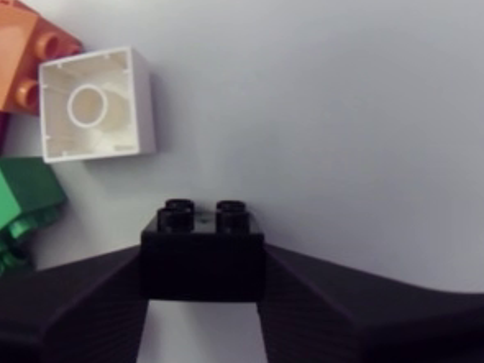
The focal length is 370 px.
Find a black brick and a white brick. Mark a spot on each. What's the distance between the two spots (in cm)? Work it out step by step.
Black brick: at (204, 250), depth ≈ 9.3 cm
White brick: at (95, 105), depth ≈ 10.9 cm
Offset across the image ≈ 5.1 cm
Depth offset = 10.9 − 9.3 = 1.6 cm
Total distance = √(offset across the image² + depth offset²) = √(5.1² + 1.6²) = 5.3 cm
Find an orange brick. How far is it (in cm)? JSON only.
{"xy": [4, 41], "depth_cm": 10.0}
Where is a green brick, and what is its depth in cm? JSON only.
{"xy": [4, 206], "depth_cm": 10.0}
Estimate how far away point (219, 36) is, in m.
0.123
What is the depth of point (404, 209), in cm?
11.5
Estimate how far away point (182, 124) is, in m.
0.125
